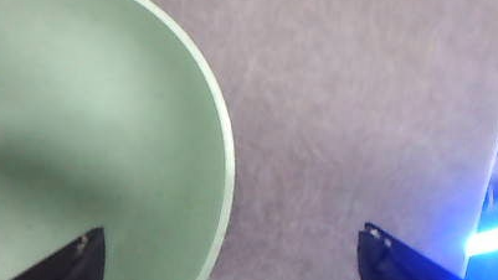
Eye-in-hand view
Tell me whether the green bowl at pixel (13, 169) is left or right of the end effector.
left
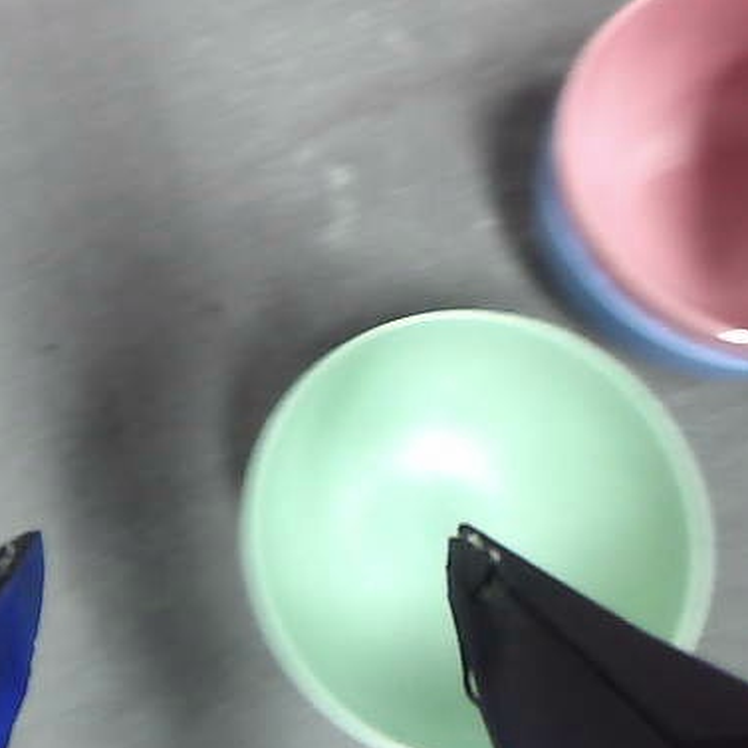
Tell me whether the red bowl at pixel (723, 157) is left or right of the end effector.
right
